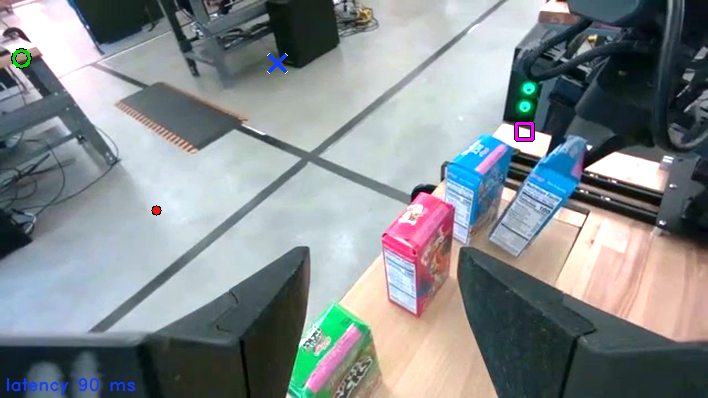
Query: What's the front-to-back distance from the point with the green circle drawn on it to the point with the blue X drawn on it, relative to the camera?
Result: About 1.60 metres.
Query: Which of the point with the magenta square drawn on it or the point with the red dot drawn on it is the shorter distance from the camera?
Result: Looks like the point with the magenta square drawn on it.
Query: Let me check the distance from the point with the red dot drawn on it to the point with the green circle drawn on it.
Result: Roughly 1.03 metres in a straight line.
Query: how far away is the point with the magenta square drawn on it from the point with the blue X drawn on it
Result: They're about 3.10 metres apart.
